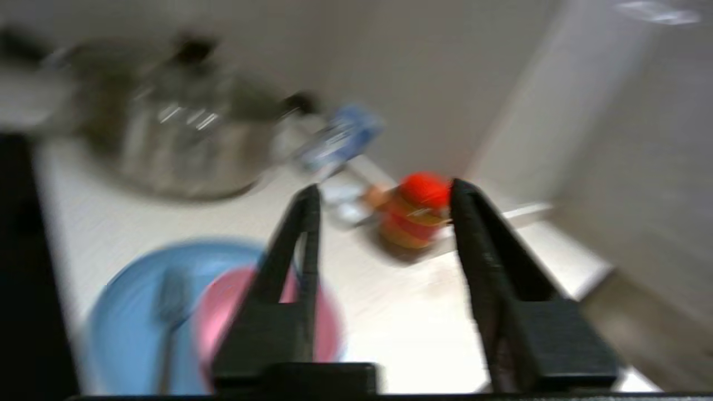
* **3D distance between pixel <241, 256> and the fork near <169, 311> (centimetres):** 7.9
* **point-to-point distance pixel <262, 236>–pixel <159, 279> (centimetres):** 12.8
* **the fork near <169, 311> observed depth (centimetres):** 28.6
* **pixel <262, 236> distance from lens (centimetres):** 41.5
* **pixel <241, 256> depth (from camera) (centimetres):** 34.4
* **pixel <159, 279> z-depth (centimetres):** 30.5
